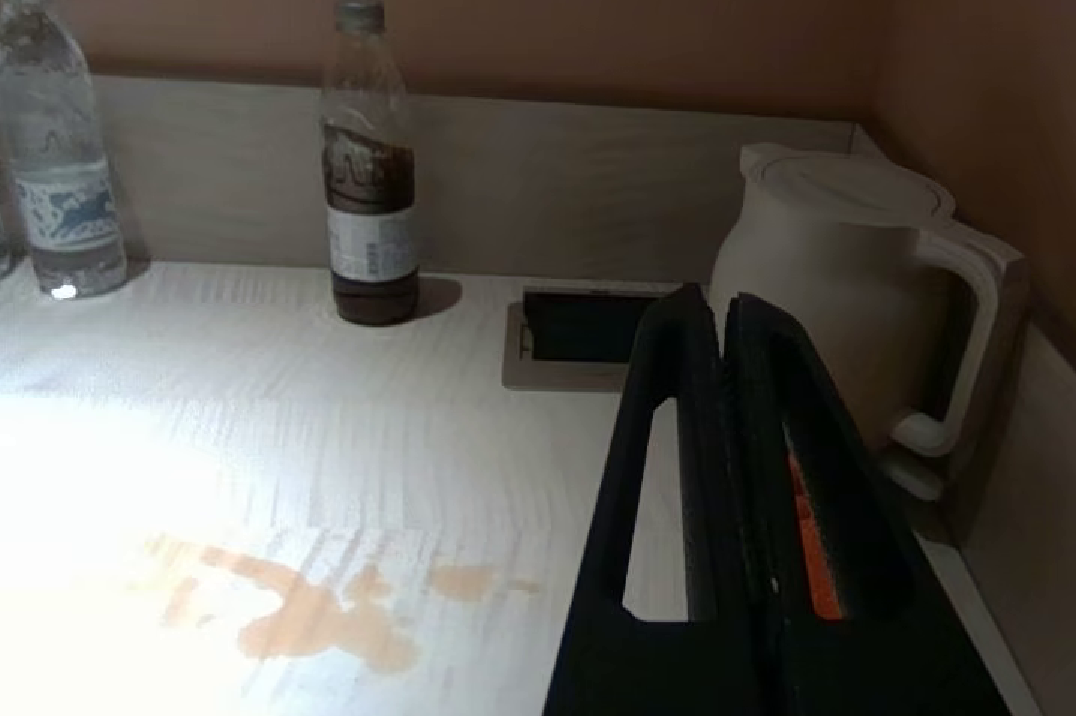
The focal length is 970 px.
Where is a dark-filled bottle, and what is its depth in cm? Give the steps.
Position in the image: (364, 98)
Opposite edges: (322, 162), (412, 159)
Size in pixels = sqrt((412 - 322)^2 + (162 - 159)^2) = 90 px
Real size ≈ 5.9 cm
Distance from the camera = focal length * real size / size in pixels = 970 * 5.9 / 90 = 63.6 cm
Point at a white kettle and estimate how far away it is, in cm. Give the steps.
Position in the image: (844, 247)
Opposite edges: (745, 184), (992, 398)
Size in pixels = sqrt((992 - 745)^2 + (398 - 184)^2) = 327 px
Real size ≈ 16.5 cm
Distance from the camera = focal length * real size / size in pixels = 970 * 16.5 / 327 = 48.9 cm
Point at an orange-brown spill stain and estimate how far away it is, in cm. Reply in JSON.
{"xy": [318, 622], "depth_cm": 45.9}
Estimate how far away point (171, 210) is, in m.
0.74
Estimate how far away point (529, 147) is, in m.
0.72
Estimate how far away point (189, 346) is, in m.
0.66
